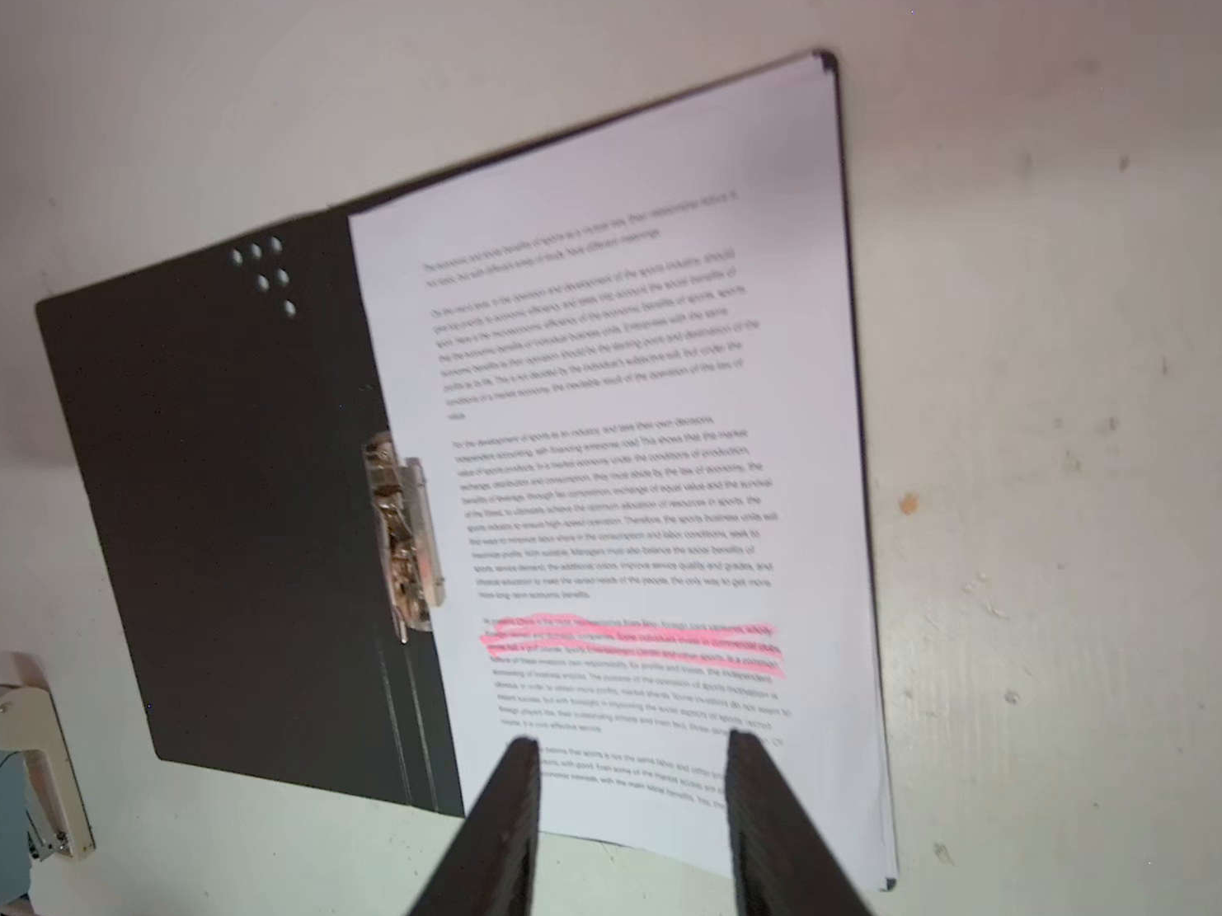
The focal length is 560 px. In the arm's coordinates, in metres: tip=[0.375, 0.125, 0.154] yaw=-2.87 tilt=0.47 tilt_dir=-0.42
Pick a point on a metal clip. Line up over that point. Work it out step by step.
Metal clip: pixel (405, 534)
Where the gripper would land: (750, 517)
Error right in the picture ≈ -0.174 m
Error up in the picture ≈ -0.026 m
Picture right, in the arm's axes = (cos(yaw), sin(yaw)) = (cos(-2.87), sin(-2.87)) = (-0.963, -0.268)
Picture up, in the arm's axes = (-sin(yaw), cos(yaw)) = (0.268, -0.963)
Move = error right · picture right + error up · picture up = -0.174 · (-0.963, -0.268) + (-0.026) · (0.268, -0.963) = (0.161, 0.072) m
Goal = tip + move = (0.375, 0.125) + (0.161, 0.072) = (0.536, 0.197) m
Length of the move = √(0.161² + 0.072²) = 0.176 m
Lined up to begin with (within 0.02 m)? 0.176 ≥ 0.02, so no
